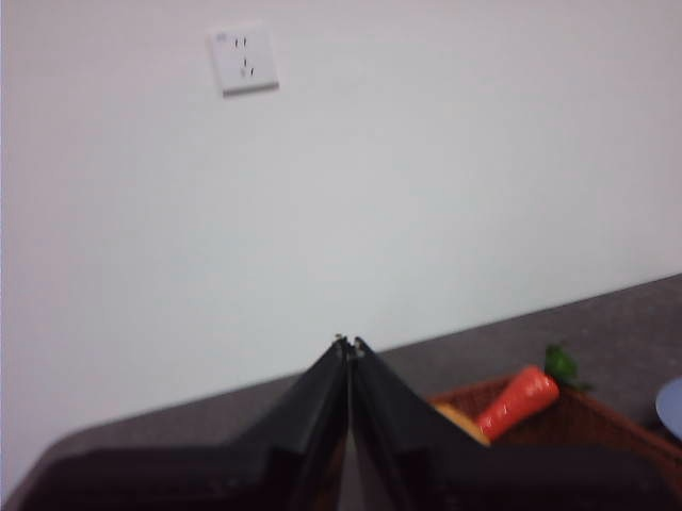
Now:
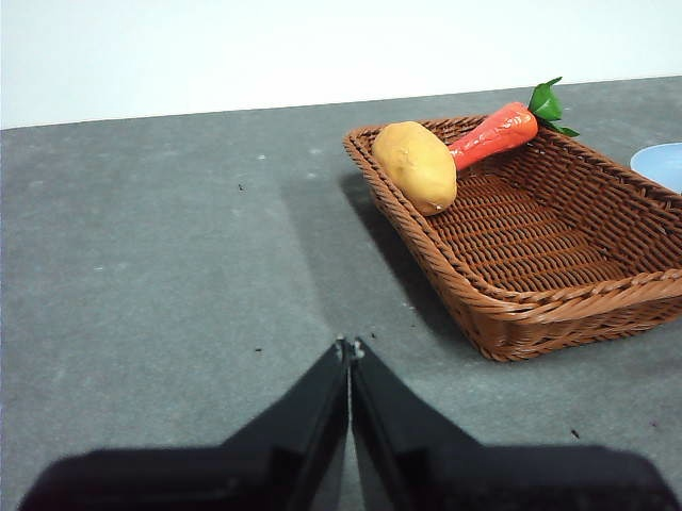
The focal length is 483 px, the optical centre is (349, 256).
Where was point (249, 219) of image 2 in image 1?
out of view
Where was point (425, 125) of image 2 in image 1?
[456, 396]
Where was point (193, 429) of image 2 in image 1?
out of view
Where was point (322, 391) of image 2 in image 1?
on the gripper
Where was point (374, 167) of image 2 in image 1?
hidden
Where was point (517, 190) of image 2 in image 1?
hidden
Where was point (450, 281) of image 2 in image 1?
out of view
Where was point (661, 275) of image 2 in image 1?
out of view
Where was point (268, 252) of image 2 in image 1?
out of view
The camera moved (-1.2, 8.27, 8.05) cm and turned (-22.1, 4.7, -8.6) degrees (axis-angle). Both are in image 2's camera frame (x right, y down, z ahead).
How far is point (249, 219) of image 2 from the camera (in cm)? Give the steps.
Match in image 1: out of view, so can't triangulate
Depth by eye ≈ 43.6 cm
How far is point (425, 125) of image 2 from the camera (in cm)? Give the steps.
Match in image 1: (456, 396)
Lens distortion: small
With the camera's turn undone = (456, 396) rotated by (22.1, -4.7, 8.6) degrees = (404, 216)
Parallax in y = 216 - 125 = 91 px
Pixels from centre = 216 - 256 = -40 px
Depth = (focal length * move down - pixels from centre * move ahead) / parallax = (483 * 8.27 - (-40) * 8.05) / 91 = (3994.41 - (-322)) / 91 = 4316.41 / 91 = 47.4 cm
